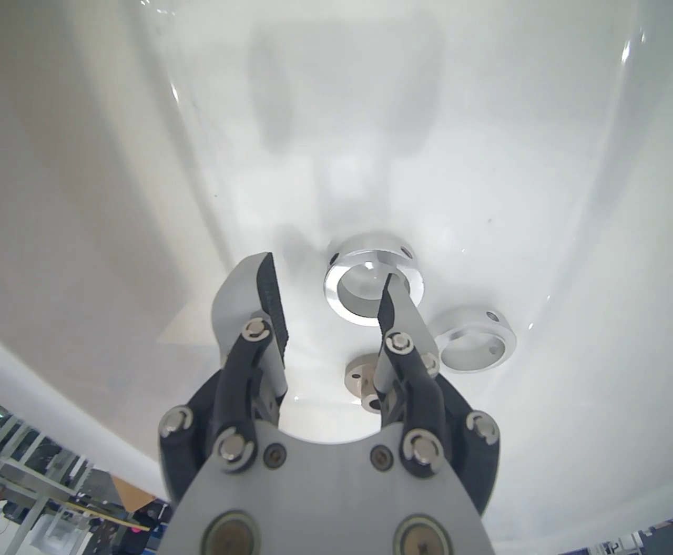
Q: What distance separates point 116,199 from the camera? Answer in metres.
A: approximately 0.112 metres
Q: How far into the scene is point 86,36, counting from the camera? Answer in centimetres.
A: approximately 8.7 centimetres
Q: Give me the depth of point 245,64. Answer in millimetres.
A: approximately 90 millimetres
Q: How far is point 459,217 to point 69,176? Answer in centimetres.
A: approximately 16.5 centimetres
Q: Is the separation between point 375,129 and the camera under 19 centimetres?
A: yes
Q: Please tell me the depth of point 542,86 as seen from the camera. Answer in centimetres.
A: approximately 8.2 centimetres
